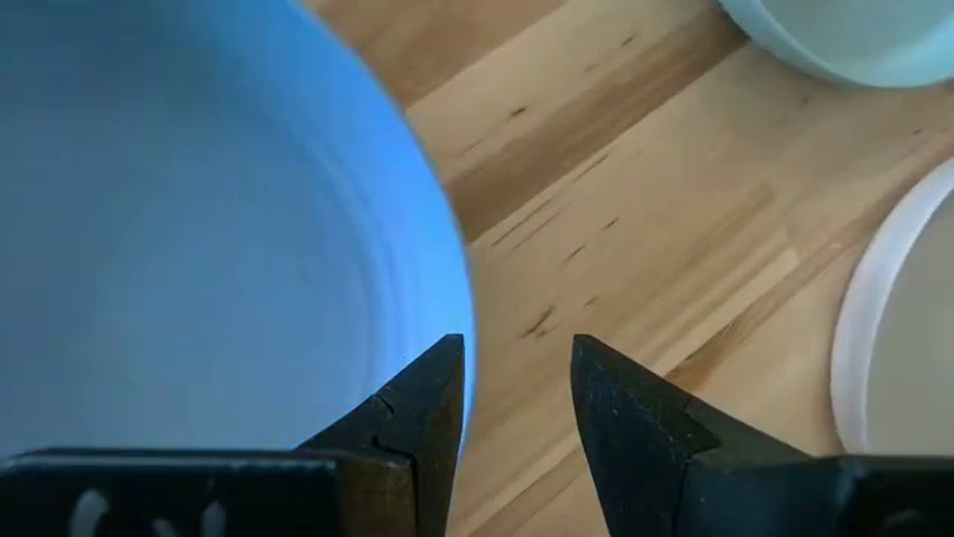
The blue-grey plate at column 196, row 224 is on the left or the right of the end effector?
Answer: left
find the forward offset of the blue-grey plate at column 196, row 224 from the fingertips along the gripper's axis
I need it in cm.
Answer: around 2.8 cm
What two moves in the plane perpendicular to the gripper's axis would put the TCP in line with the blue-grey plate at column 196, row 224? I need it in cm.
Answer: 8.6 cm left, then 2.4 cm up
